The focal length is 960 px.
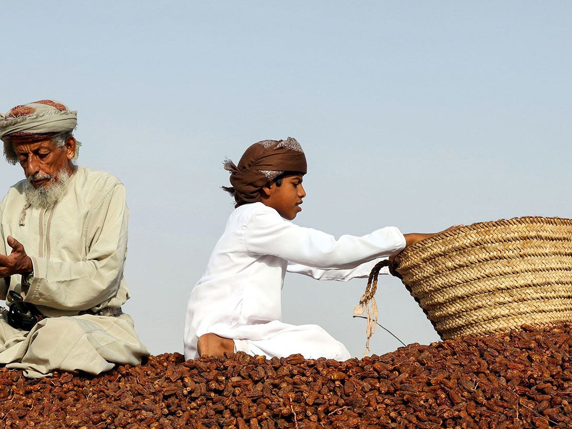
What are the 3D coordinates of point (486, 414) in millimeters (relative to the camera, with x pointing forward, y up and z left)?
(4450, -919, -917)

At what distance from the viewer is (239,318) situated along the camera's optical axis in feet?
16.5

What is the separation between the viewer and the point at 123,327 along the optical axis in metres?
5.38

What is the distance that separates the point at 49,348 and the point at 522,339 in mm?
2485

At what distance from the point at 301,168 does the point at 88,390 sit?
1.61 meters

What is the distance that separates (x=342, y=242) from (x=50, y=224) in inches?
66.2

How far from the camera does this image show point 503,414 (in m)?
4.45

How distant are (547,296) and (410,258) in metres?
0.76

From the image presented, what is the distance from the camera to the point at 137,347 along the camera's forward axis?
528 centimetres

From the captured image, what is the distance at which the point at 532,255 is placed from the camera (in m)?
5.15

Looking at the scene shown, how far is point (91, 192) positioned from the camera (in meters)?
5.50

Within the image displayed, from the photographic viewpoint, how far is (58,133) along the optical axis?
5.37 metres

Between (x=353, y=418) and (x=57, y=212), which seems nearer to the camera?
(x=353, y=418)

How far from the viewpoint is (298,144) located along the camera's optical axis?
524cm

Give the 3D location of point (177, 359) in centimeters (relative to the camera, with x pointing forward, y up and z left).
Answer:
(540, -82, 62)

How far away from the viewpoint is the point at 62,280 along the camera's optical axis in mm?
5150

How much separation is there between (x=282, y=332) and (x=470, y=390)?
3.46ft

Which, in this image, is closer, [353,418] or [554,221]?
[353,418]

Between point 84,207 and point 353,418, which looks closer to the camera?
point 353,418

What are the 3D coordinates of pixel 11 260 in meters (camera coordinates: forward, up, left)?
(4.88, -0.24, 1.41)

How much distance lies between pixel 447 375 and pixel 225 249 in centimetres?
131
